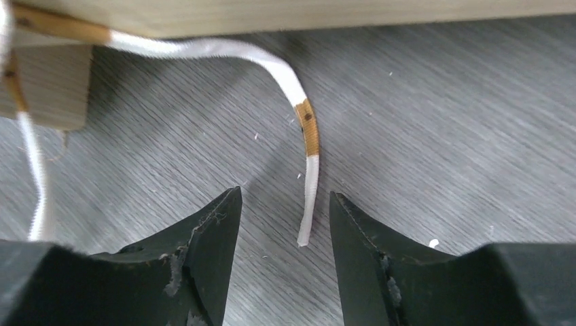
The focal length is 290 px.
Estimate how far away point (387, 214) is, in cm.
16.1
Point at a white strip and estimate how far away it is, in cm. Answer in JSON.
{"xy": [312, 159], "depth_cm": 16.3}
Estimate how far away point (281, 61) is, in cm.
16.8
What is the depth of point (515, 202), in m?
0.153
